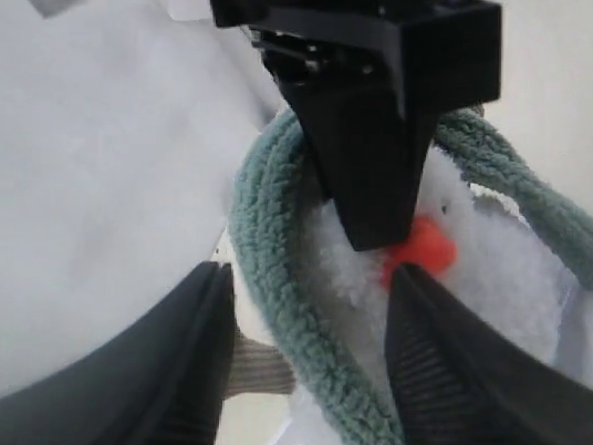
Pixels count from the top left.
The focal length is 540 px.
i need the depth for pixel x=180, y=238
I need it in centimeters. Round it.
59 cm or so.

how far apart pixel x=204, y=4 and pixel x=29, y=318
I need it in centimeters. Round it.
Around 44 cm.

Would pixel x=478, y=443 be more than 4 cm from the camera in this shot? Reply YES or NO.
YES.

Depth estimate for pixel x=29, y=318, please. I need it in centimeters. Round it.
Somewhere near 44 cm.

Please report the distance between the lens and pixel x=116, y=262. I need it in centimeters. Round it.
Somewhere near 52 cm.

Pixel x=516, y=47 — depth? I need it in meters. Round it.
Looks like 0.52 m.

